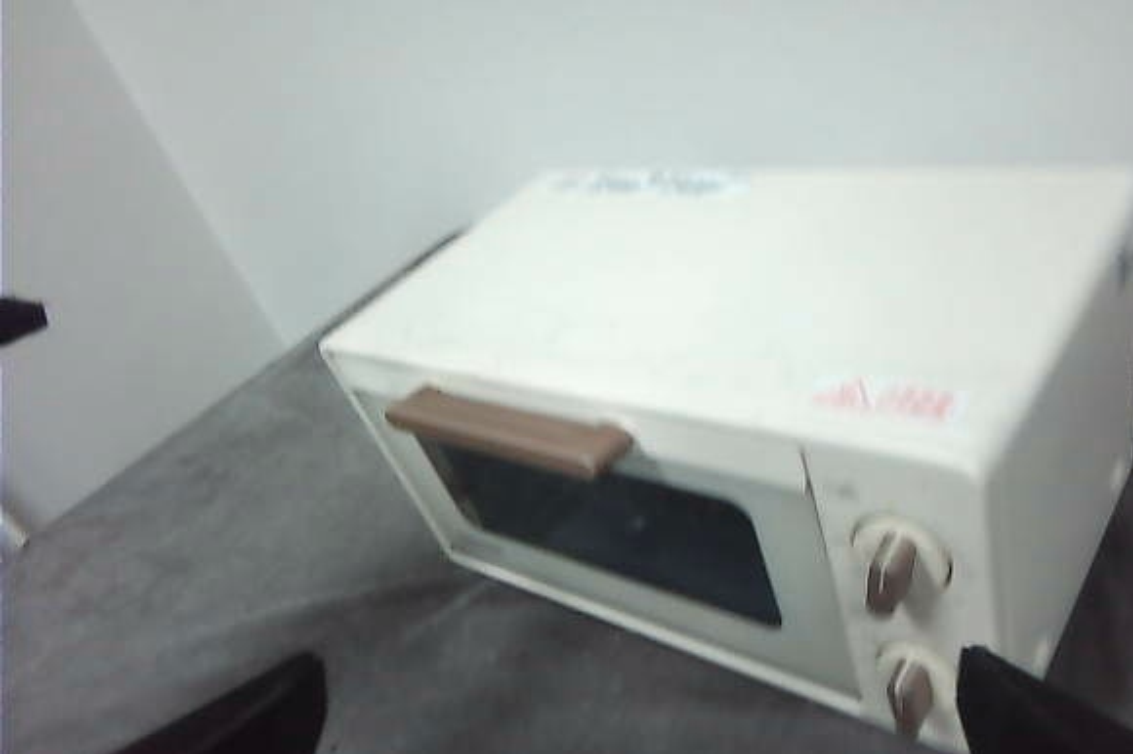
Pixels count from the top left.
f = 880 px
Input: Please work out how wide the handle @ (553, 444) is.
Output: Close to 0.024m.
